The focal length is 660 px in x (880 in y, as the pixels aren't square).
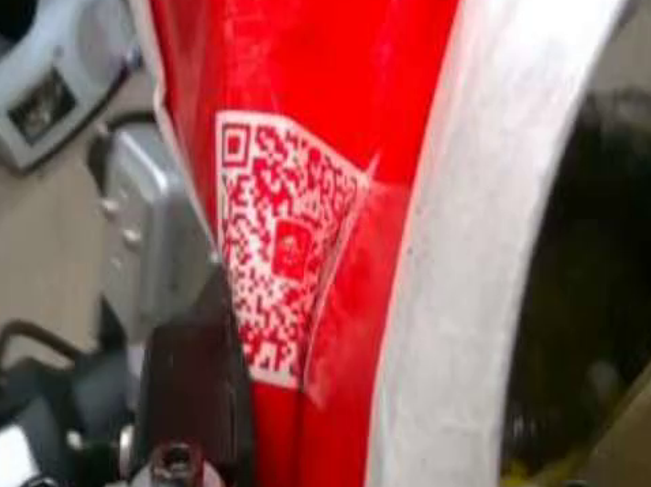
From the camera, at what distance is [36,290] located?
1.473m

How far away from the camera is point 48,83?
1.675 m

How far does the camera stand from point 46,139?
1.743 metres

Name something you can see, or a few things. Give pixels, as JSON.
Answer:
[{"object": "bin", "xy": [642, 223]}]

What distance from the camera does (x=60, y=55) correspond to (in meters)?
1.662

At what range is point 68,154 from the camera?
1770 millimetres

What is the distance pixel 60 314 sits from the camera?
1.355 metres

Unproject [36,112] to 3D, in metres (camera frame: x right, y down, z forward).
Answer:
(-0.770, -0.266, 1.698)

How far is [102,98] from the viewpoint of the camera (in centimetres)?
175.7

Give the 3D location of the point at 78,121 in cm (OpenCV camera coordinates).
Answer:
(-67.0, -25.0, 174.7)

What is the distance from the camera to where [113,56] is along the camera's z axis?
1.774 metres
